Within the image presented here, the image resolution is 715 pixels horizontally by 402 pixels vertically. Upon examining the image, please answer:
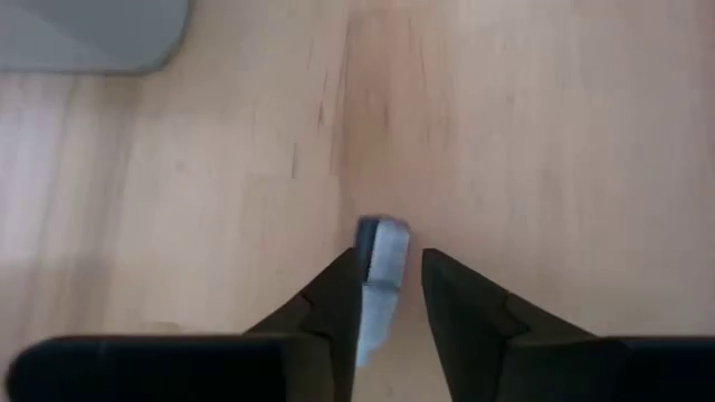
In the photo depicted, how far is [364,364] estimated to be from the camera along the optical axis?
13.3 cm

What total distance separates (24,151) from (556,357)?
0.887 ft

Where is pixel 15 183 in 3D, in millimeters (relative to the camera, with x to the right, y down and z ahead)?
(-193, -11, 200)

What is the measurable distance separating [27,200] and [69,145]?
0.039 meters

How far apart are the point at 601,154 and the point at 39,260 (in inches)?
10.28

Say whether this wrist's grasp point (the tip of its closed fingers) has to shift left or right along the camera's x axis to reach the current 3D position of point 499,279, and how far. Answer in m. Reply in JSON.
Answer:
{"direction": "right", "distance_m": 0.039}

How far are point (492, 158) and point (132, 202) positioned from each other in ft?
0.545

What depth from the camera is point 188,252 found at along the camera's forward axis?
0.162m

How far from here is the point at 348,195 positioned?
0.479 ft

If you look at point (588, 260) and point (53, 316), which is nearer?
point (588, 260)

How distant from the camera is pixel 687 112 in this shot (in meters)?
0.119

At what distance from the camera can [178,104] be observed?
0.582 feet

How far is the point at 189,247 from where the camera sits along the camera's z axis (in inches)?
6.39

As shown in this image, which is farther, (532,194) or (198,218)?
(198,218)

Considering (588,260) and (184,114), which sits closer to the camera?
(588,260)

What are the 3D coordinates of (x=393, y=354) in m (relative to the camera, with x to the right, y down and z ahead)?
(0.012, 0.055, 0.132)

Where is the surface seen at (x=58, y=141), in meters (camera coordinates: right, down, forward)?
(-0.165, -0.035, 0.196)

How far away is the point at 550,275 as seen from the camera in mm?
122

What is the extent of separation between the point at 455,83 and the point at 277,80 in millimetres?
79

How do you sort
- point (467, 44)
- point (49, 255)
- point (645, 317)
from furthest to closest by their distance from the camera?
point (49, 255)
point (467, 44)
point (645, 317)

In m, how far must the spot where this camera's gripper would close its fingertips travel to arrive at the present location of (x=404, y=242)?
0.020

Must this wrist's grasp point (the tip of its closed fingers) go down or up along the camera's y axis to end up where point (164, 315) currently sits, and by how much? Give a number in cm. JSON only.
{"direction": "down", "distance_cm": 3.1}

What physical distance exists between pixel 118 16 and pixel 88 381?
170mm

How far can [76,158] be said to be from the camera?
0.625 feet

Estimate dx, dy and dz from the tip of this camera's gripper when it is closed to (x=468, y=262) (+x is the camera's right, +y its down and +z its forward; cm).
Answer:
(2.9, 0.2, 2.0)

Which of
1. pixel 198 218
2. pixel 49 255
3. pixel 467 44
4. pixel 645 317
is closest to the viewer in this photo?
pixel 645 317

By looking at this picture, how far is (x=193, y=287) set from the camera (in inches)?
6.24
